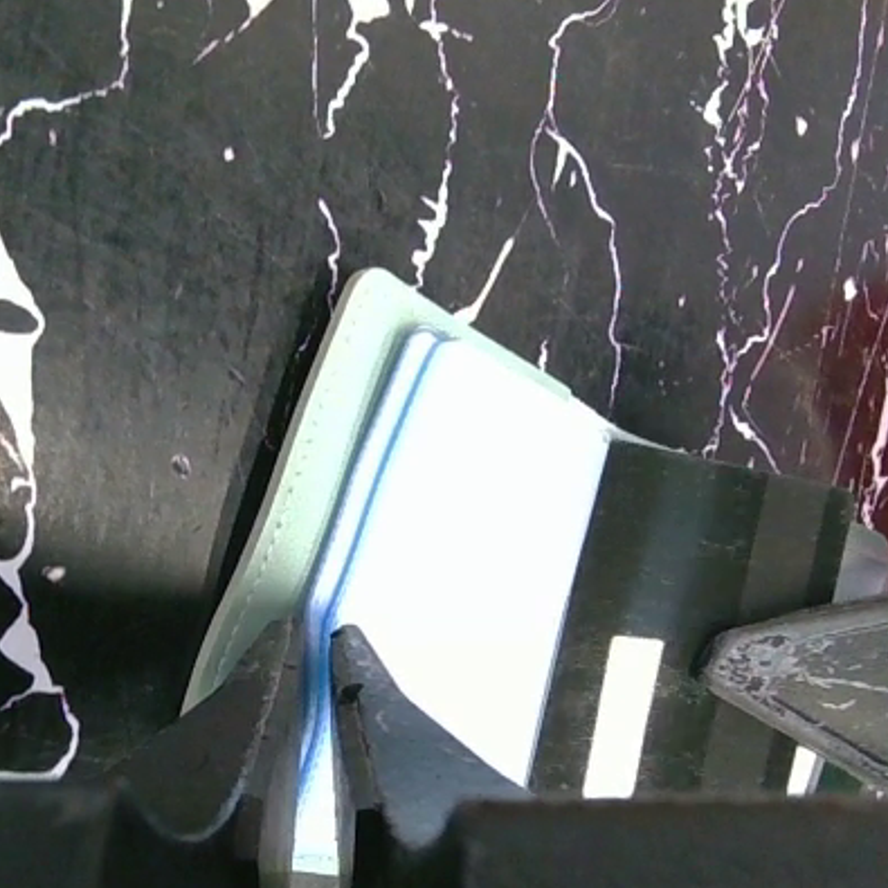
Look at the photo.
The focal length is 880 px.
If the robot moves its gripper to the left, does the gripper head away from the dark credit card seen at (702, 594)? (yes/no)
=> yes
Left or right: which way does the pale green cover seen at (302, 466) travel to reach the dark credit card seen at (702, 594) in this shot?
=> right
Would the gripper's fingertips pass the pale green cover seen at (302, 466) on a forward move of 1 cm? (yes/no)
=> no
